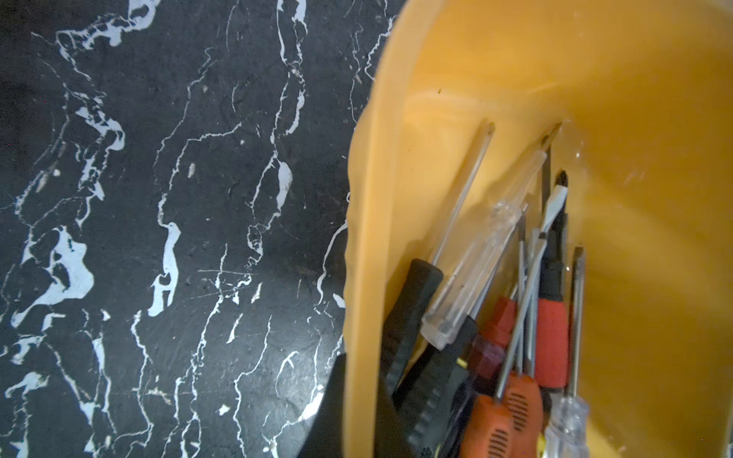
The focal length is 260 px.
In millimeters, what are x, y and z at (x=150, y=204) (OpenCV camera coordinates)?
(-123, -11, 150)

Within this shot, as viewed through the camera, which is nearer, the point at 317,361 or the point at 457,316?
the point at 457,316

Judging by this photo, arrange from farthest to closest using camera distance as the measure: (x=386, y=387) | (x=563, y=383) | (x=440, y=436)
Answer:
(x=563, y=383) → (x=440, y=436) → (x=386, y=387)

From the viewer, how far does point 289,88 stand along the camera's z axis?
0.513ft

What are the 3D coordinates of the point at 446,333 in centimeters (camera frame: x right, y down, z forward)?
(4.2, 5.0, 12.5)

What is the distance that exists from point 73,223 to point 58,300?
4.2cm

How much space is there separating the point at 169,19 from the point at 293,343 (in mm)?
195

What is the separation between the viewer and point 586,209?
15.4cm

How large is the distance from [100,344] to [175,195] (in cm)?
9.1

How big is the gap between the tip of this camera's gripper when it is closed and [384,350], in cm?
2.7

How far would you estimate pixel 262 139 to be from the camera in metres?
0.155

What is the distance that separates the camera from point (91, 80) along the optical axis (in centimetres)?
14.8

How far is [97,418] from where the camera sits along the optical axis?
0.483ft

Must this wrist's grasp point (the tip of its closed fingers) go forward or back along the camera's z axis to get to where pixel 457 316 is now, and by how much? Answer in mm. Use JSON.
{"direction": "forward", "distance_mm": 33}

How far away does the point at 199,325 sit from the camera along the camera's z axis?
0.497ft

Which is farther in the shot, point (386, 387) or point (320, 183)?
point (320, 183)

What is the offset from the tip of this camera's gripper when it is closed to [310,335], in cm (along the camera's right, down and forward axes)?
(-3.1, 1.3, 6.1)

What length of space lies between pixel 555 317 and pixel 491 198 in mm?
72

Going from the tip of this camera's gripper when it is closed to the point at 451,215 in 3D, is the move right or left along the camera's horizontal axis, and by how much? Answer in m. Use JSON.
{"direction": "right", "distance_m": 0.052}

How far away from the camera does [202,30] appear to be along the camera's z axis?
0.153 metres

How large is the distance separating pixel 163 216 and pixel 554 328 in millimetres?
233

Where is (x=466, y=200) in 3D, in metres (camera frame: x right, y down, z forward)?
(0.062, -0.013, 0.149)

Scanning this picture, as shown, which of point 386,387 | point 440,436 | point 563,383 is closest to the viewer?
point 386,387

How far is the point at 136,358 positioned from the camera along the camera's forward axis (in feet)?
0.489

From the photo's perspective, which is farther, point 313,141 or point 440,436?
point 313,141

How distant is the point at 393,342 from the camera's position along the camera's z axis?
0.394ft

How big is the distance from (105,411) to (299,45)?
23.2 centimetres
